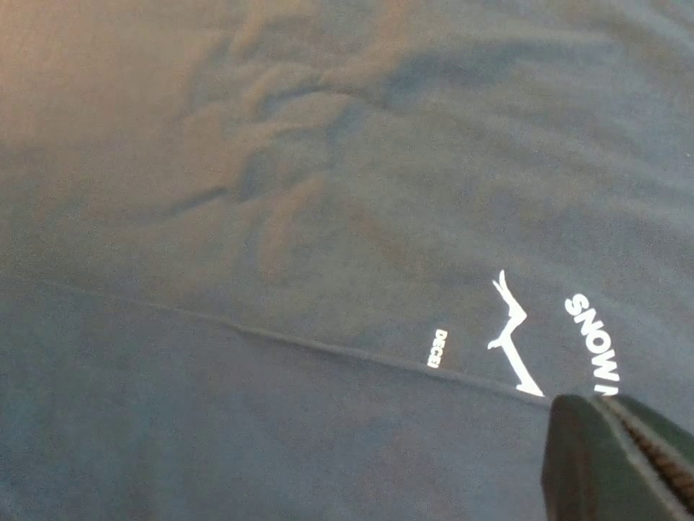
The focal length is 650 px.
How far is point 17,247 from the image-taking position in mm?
264

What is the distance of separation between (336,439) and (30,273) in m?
0.136

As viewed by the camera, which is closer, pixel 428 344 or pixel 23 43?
pixel 428 344

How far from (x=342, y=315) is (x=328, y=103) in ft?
0.325

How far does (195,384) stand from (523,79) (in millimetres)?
199

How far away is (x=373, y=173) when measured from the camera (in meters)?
0.284

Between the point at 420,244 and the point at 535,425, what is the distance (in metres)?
0.085

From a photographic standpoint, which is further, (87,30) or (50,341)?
(87,30)

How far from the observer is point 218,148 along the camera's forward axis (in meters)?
0.285

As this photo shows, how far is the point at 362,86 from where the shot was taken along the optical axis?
0.299m

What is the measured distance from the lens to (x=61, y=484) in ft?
0.765

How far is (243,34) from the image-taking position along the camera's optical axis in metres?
0.307

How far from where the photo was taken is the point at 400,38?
30.9 centimetres

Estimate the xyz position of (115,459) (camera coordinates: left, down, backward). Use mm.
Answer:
(83, 72, -237)

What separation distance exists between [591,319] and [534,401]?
0.140 feet

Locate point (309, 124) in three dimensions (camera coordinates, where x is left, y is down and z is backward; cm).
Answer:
(1.6, -6.0, -29.1)

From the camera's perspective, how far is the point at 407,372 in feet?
0.832

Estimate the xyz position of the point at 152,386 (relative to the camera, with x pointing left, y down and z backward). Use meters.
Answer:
(0.073, 0.047, -0.247)

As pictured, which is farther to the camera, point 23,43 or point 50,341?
point 23,43

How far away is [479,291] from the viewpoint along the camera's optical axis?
26.7 cm

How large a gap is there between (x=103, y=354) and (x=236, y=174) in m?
0.091
